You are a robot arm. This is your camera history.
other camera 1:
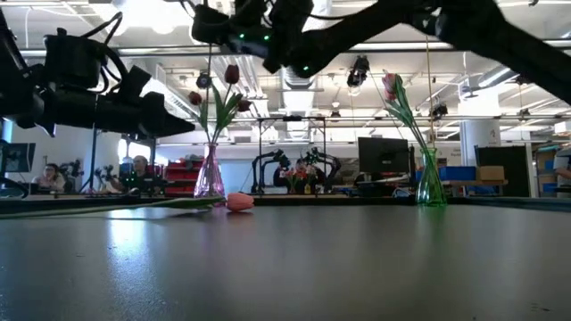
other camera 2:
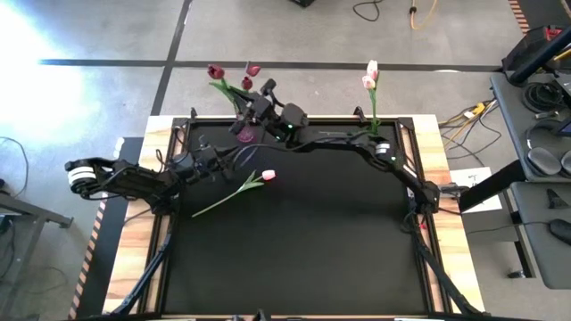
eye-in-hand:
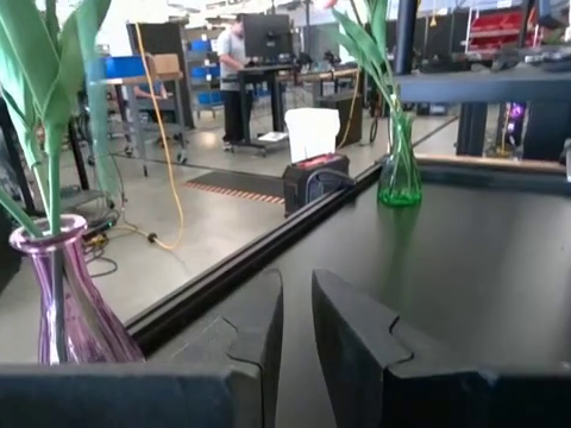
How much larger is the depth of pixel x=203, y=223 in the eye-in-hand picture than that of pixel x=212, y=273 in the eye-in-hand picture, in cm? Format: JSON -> {"answer_cm": 229.6}
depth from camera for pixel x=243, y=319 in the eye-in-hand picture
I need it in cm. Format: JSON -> {"answer_cm": 7.3}
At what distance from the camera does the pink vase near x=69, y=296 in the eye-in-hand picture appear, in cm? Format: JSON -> {"answer_cm": 18.4}
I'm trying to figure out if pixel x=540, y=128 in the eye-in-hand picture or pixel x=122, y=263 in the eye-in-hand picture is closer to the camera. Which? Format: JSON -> {"answer": "pixel x=540, y=128 in the eye-in-hand picture"}
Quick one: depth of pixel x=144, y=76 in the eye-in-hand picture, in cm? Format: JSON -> {"answer_cm": 370.6}
